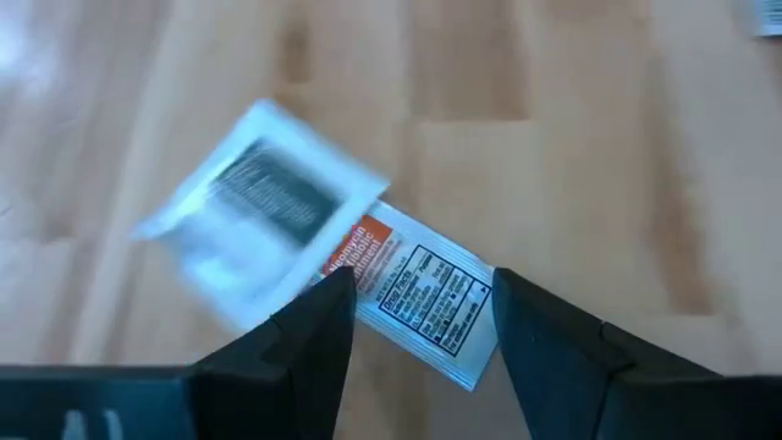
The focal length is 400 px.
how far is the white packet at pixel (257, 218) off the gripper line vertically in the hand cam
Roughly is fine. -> up by 2 centimeters
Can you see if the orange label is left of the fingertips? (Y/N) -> Y
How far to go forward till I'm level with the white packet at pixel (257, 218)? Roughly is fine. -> approximately 1 centimeter
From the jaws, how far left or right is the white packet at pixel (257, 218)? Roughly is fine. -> left by 5 centimeters
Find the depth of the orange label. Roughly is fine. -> approximately 11 centimeters
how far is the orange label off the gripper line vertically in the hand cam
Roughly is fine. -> up by 1 centimeter
